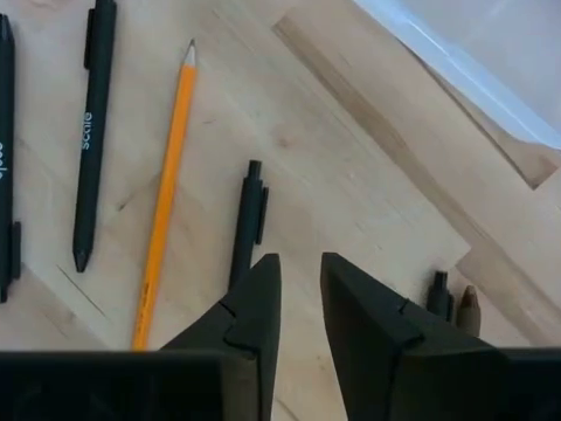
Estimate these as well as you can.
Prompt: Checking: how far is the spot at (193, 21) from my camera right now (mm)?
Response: 191 mm

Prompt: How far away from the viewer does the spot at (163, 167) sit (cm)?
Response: 19.6 cm

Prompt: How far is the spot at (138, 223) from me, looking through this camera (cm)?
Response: 19.8 cm

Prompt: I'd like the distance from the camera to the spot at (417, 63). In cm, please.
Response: 19.5 cm

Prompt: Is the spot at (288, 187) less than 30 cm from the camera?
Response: Yep

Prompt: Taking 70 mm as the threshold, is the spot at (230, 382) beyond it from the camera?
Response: Nope

